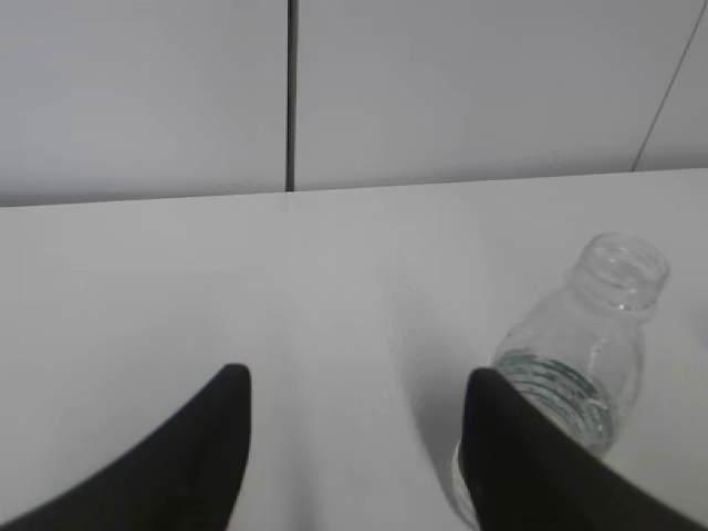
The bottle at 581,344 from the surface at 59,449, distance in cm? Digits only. 27.1
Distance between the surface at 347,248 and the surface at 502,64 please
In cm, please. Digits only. 23.2
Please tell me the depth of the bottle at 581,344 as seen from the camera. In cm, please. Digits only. 20.9
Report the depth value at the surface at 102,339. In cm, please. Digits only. 36.3
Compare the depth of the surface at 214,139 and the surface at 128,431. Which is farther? surface at 214,139
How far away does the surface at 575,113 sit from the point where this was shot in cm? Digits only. 57.2
